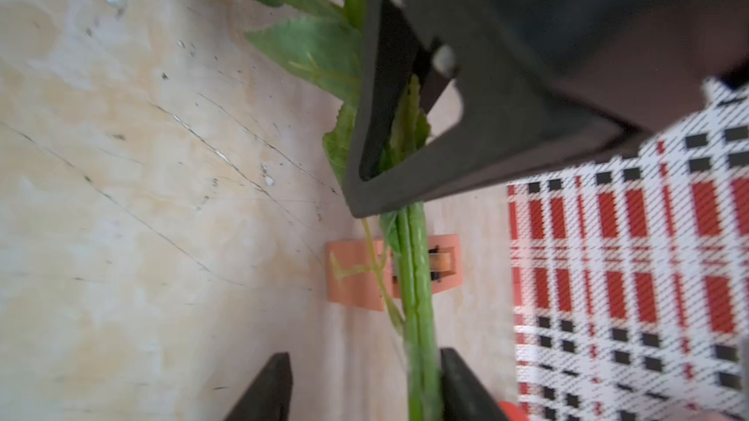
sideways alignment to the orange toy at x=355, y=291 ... left: 0.2 inches
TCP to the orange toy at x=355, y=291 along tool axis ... 4.1 inches
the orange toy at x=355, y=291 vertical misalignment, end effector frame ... down: 2.2 inches
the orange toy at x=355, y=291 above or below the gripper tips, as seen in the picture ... above
